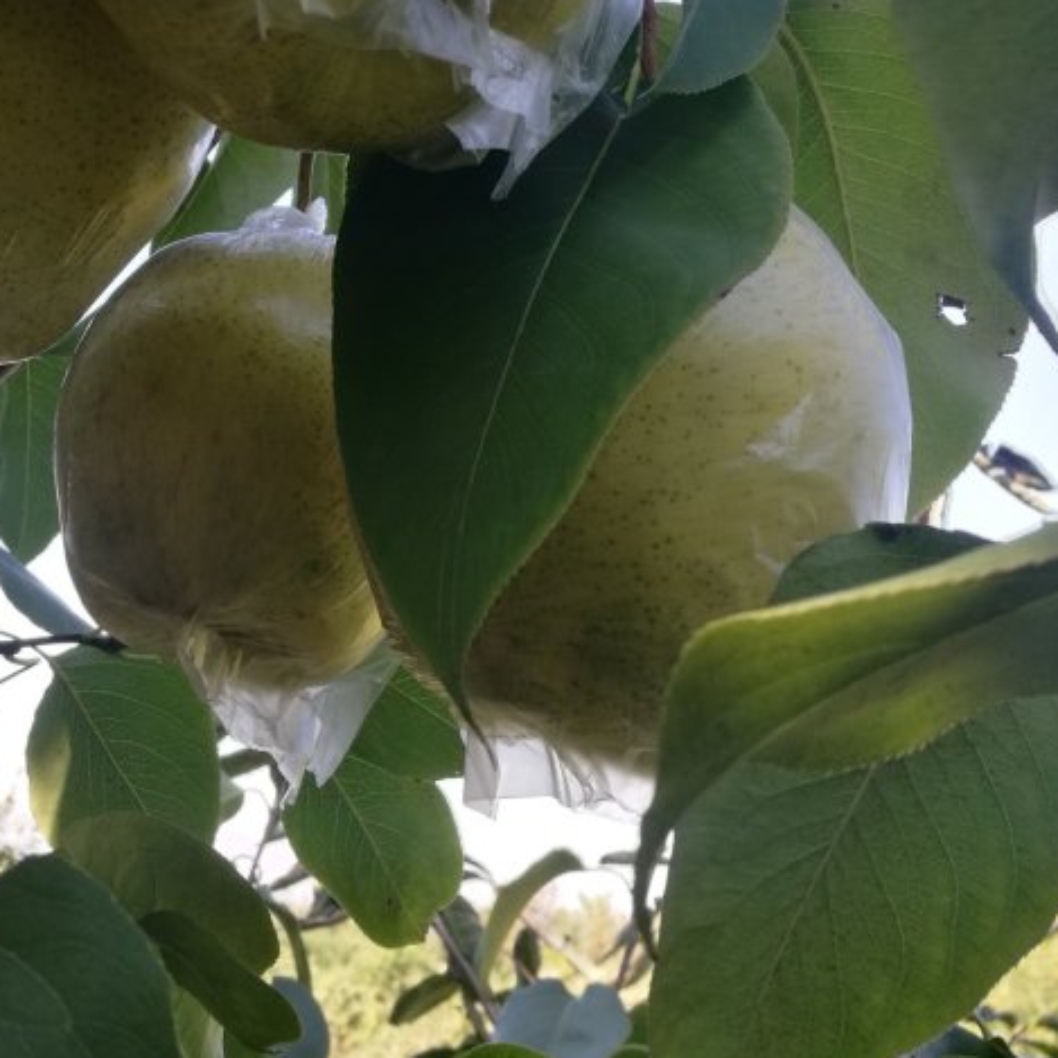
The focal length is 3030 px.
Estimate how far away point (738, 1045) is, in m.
0.41
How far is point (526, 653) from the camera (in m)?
0.43
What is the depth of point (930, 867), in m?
0.42
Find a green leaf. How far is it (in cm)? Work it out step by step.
Location: (526, 330)
Edges: (366, 549), (736, 82)
Size in pixels = sqrt((736 - 366)^2 + (549 - 82)^2) = 596 px
Real size ≈ 7.5 cm
Depth = focal length * real size / size in pixels = 3030 * 7.5 / 596 = 38.1 cm
